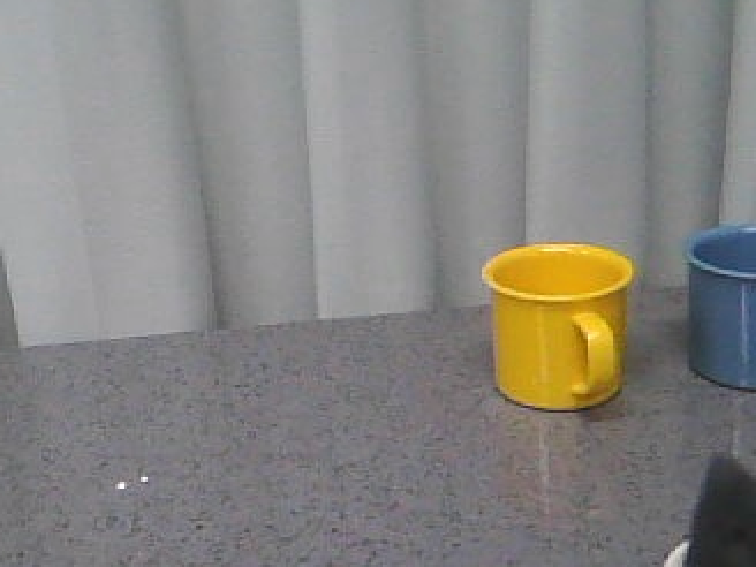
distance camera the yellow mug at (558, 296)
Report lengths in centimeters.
The yellow mug at (558, 296) sits about 62.2 cm away.
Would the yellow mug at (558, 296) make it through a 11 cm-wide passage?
yes
